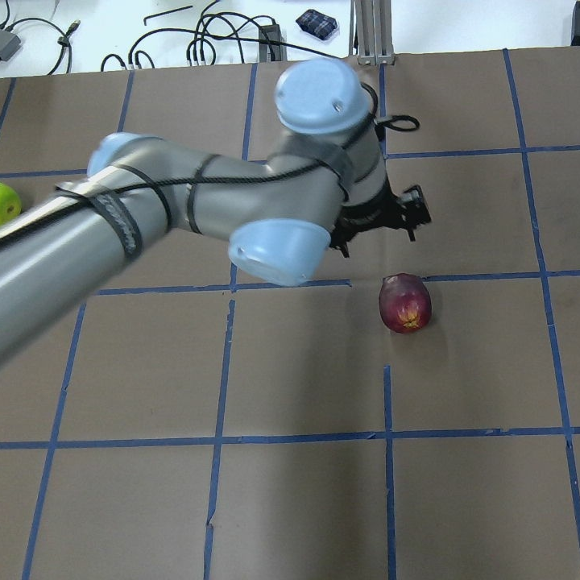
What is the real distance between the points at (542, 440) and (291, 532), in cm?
35.9
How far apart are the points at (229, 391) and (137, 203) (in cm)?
44.4
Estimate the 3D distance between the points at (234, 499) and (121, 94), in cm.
79.0
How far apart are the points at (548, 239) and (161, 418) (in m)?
0.650
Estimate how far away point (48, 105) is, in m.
1.083
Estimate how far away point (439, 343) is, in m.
0.836
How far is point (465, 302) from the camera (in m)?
0.863
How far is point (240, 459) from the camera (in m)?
0.781
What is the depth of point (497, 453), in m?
0.768
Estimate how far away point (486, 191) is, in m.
0.942
